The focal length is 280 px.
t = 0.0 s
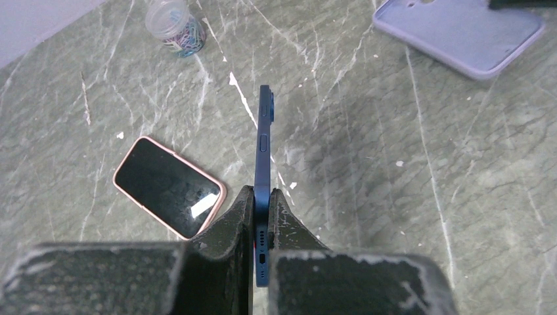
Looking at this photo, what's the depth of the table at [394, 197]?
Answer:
Approx. 281 mm
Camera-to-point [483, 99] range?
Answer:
Approx. 285 mm
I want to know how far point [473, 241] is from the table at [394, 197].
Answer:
Approx. 76 mm
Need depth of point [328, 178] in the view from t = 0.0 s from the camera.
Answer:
Approx. 304 mm
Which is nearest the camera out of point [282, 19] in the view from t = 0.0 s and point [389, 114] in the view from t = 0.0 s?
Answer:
Point [389, 114] in the view from t = 0.0 s
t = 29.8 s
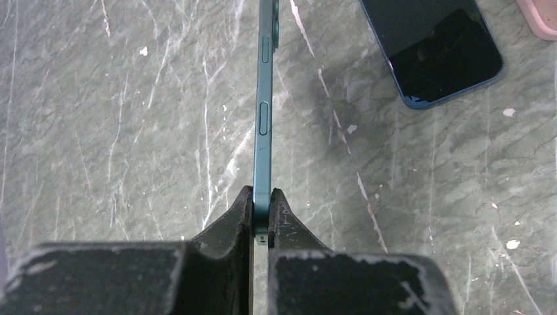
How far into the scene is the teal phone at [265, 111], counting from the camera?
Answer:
Approx. 128 mm
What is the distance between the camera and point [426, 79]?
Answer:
Approx. 218 mm
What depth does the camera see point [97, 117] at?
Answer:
Approx. 354 mm
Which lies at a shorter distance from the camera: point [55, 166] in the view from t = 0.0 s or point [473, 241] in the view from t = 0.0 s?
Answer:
Point [473, 241] in the view from t = 0.0 s
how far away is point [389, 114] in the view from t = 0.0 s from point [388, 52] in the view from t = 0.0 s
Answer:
Approx. 78 mm
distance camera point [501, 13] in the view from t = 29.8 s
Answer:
Approx. 209 mm
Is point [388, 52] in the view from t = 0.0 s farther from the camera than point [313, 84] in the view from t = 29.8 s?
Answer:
Yes
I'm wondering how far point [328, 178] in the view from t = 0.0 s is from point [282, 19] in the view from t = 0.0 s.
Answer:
Approx. 226 mm
